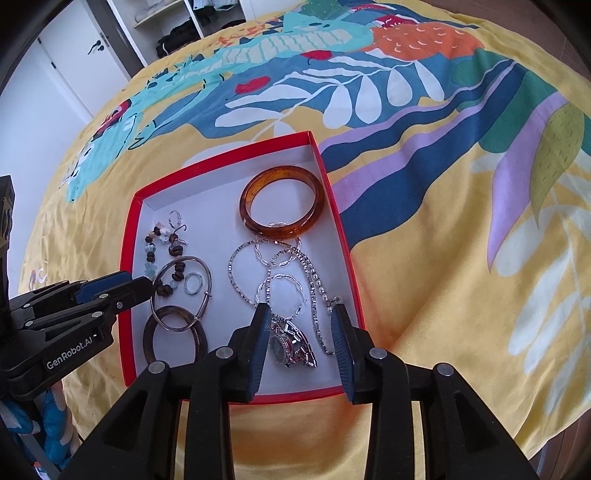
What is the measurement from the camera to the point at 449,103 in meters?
0.20

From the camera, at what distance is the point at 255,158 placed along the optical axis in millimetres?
203

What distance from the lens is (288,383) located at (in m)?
0.15

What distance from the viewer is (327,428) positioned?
0.13m

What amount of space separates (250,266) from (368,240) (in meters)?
0.10

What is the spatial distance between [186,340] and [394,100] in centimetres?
35.0

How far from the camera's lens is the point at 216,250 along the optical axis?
199mm

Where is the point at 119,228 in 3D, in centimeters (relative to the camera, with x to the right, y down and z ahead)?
(-25.2, -3.3, 24.2)

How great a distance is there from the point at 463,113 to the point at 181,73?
2.255 feet

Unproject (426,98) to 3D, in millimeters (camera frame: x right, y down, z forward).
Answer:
(161, -197, 210)

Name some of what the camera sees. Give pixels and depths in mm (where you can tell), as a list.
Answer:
- wristwatch (292,346): 149 mm
- chain (314,298)
- beaded bracelet (164,239)
- dark bangle (148,343)
- amber bangle (283,201)
- thin metal bangle (208,277)

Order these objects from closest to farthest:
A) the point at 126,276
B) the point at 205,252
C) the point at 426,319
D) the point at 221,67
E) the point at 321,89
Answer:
1. the point at 426,319
2. the point at 126,276
3. the point at 205,252
4. the point at 321,89
5. the point at 221,67

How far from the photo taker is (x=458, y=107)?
7.27 inches

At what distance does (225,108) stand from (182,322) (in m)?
0.29

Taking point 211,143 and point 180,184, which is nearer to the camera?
point 180,184

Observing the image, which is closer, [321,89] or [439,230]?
[439,230]

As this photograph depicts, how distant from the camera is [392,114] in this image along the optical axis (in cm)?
21.5

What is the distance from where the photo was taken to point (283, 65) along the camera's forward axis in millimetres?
302
